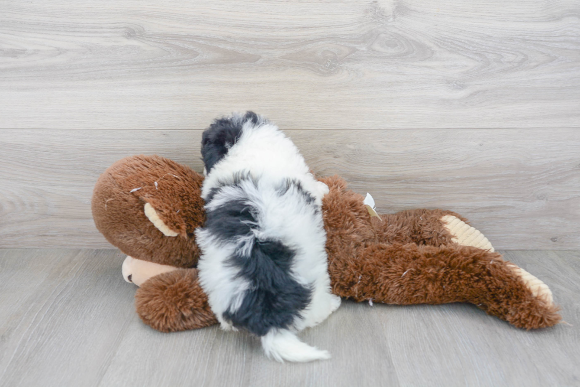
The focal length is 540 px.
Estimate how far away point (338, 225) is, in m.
0.773
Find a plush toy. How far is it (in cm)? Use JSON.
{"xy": [354, 251], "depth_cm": 77.6}
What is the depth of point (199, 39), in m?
0.834
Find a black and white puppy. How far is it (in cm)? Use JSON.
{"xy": [263, 236], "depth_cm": 68.0}
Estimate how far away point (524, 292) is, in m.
0.729
